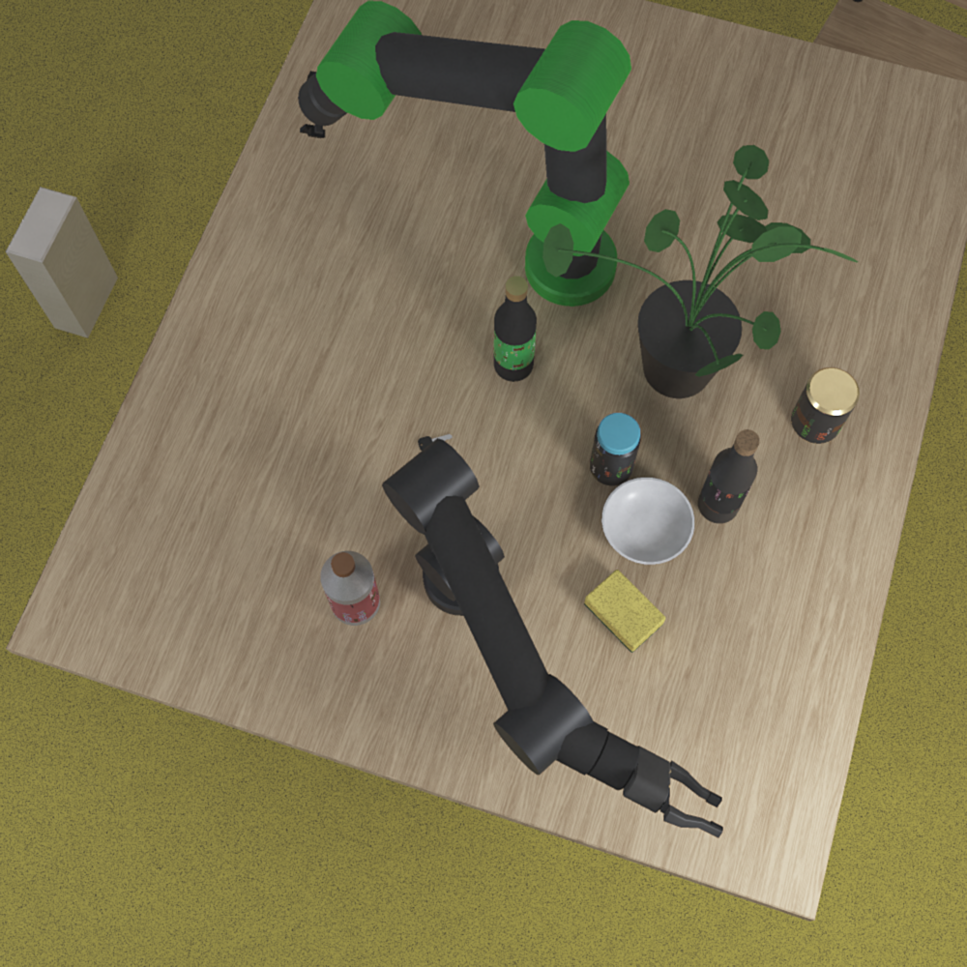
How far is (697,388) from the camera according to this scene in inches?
74.92

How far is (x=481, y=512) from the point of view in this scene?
1.877 m

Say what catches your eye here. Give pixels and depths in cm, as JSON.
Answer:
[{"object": "jar", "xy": [615, 449], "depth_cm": 177.3}, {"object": "bottle", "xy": [350, 587], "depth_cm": 169.3}]

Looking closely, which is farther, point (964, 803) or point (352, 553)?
point (964, 803)

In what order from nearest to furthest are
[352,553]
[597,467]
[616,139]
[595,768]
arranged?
[595,768] < [352,553] < [597,467] < [616,139]

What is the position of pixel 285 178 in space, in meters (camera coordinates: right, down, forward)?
(-0.317, -0.488, 2.089)

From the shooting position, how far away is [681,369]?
1813 mm

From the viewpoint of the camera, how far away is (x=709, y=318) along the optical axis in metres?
1.842

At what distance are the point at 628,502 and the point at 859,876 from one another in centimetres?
105.8

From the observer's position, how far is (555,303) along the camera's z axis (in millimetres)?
1996

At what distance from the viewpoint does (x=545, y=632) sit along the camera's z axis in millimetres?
1811

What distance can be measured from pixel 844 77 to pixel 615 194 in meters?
0.590

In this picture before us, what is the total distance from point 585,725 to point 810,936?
3.826 feet

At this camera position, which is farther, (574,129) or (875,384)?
(875,384)

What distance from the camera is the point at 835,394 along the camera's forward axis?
1823 mm

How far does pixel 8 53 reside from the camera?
318.8 cm

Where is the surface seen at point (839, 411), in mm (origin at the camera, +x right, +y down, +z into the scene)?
(495, -100, 1814)

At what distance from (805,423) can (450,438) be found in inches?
20.20
